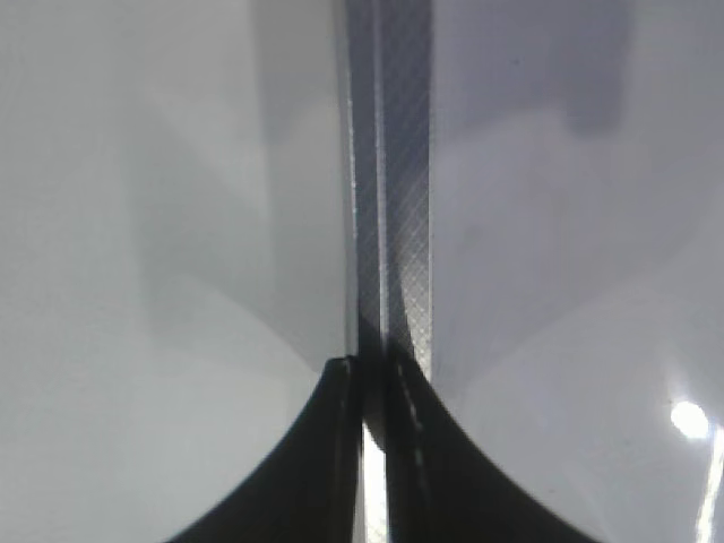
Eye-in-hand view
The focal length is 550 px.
Question: What's the distance to the grey frame strip at (402, 192) from the camera position? Measure in meters. Digits only.
Answer: 0.110

Question: Need depth of point (320, 71) from the camera. Measure in meters. Digits only.
Answer: 0.118

Question: Please tell me the depth of point (118, 205) as seen from the camera. Measure in meters. Digits only.
Answer: 0.120

Question: Camera-to-point (592, 502) range? Measure in meters. Digits only.
Answer: 0.148

Question: I'd like the distance from the camera to point (227, 294). Measure in meters. Digits only.
Answer: 0.129

Question: What is the depth value of point (76, 68)? Measure in meters. Digits only.
Answer: 0.111

Question: Depth of point (721, 187) from the viewer? Measure in meters. Digits only.
Answer: 0.130

Question: What is the distance between the camera and point (365, 234)? Measure in meters. Digits only.
Answer: 0.112

